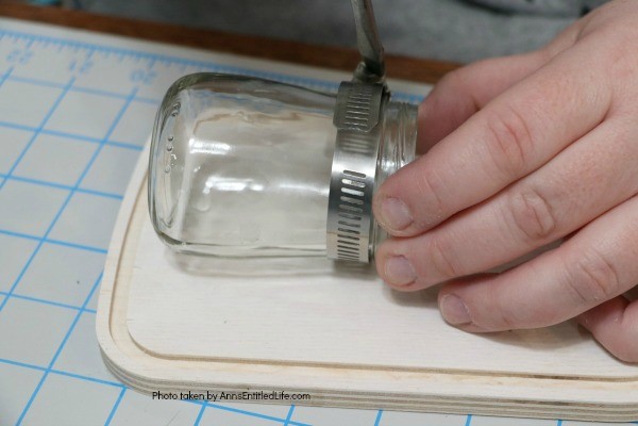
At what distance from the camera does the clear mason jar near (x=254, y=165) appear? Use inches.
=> 13.9 in
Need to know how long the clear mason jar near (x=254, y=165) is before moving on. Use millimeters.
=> 87 mm
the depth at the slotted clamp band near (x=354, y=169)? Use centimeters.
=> 33.0 cm
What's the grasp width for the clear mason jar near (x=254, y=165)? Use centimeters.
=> 5.9 cm
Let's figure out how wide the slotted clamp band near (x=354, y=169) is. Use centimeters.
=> 1.3 cm
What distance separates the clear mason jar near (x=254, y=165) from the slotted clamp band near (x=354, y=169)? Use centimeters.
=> 4.0 cm
